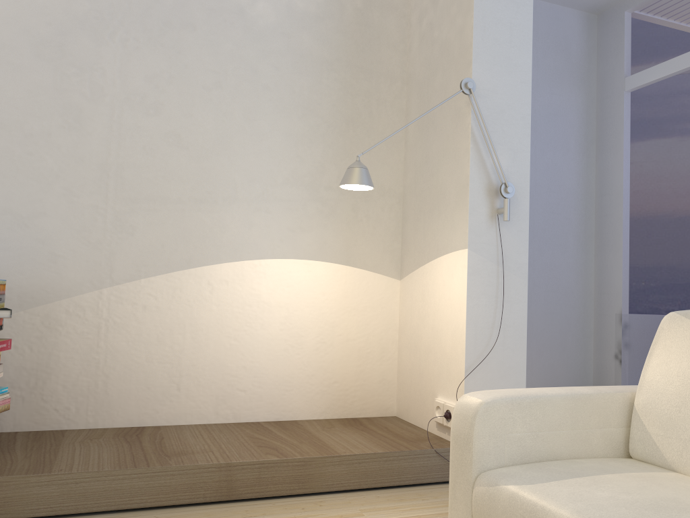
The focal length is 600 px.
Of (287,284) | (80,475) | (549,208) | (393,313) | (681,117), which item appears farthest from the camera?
(681,117)

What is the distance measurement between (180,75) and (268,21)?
58cm

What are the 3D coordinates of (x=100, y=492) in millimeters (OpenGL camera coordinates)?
(-907, -865, -2220)

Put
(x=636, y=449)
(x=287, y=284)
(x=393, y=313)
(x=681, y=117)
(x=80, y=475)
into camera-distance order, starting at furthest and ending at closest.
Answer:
(x=681, y=117) → (x=393, y=313) → (x=287, y=284) → (x=80, y=475) → (x=636, y=449)

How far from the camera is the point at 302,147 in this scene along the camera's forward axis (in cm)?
331

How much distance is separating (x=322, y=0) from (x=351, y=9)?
18 centimetres

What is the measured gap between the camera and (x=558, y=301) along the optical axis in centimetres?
536

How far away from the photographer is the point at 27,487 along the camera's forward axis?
7.00 ft

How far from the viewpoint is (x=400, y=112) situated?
11.6 ft

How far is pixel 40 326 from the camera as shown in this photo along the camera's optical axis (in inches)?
110

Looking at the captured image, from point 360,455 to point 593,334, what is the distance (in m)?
3.64

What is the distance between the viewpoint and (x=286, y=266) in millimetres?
3244

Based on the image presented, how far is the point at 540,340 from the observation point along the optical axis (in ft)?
17.3

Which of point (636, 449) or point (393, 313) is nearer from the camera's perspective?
point (636, 449)

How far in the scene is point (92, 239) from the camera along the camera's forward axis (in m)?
2.90

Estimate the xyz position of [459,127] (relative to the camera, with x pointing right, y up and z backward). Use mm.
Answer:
(569, 653, -2960)

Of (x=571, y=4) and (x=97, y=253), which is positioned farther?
(x=571, y=4)

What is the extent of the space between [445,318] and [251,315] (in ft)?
3.33

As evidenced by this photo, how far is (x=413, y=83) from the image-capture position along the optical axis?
347 cm

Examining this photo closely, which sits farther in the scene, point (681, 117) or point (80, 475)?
point (681, 117)

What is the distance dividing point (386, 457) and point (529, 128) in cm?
173

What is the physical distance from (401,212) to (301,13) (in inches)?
49.0

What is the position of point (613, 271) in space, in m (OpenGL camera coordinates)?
(2.38, -0.11, -5.30)
